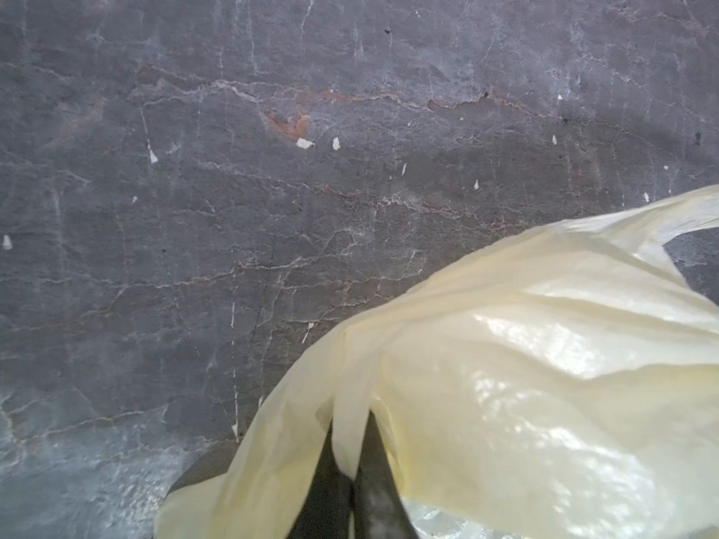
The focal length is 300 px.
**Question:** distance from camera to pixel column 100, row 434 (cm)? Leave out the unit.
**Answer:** 10.7

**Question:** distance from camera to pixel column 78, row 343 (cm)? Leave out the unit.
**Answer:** 10.6

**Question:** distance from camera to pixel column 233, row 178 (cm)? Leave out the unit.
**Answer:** 12.2

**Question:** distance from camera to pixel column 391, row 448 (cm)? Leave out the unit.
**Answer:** 9.8

